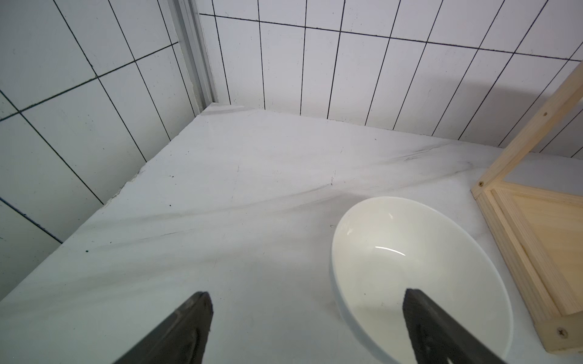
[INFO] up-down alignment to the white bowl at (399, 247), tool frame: 4.5 centimeters down
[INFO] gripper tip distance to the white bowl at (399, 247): 12.8 centimeters
